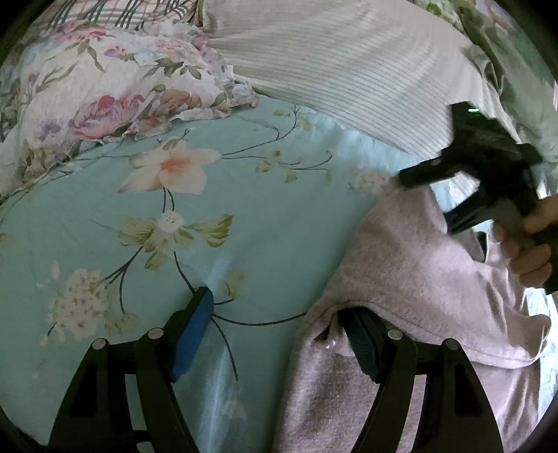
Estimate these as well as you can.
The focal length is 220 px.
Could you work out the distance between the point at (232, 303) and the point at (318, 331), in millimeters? 48
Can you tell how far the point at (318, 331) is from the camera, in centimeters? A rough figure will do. 10
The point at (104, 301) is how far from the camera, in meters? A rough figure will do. 0.09
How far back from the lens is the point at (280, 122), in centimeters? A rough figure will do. 28
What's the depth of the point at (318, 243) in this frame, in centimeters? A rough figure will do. 16
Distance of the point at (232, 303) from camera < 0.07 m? no
